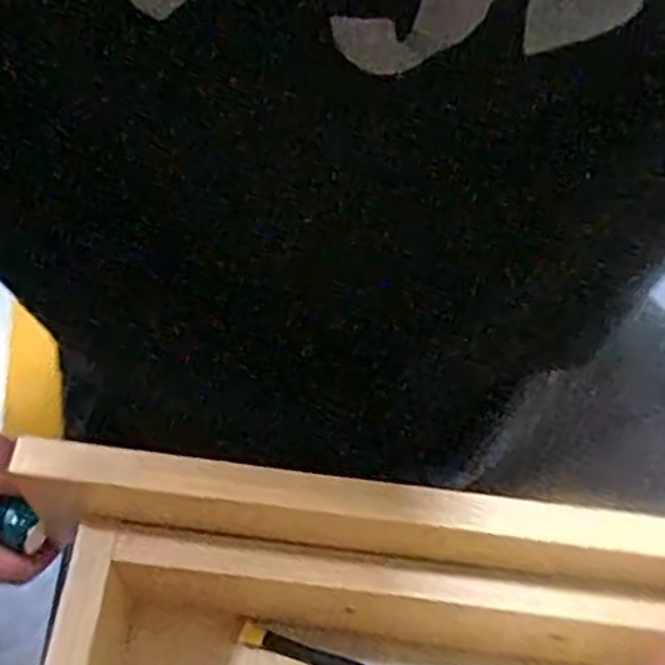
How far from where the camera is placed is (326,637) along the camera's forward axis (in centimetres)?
42.4

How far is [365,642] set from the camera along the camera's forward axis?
0.426 metres

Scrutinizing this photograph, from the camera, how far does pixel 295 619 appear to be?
0.426 meters

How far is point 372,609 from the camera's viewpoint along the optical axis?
1.418ft

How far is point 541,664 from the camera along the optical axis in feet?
1.360

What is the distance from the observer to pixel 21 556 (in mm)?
400

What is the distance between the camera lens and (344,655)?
422mm

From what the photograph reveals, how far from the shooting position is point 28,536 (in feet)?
1.302

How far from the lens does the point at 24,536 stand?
1.311 feet

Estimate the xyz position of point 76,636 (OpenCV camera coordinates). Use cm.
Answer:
(-10.6, 12.5, 34.3)
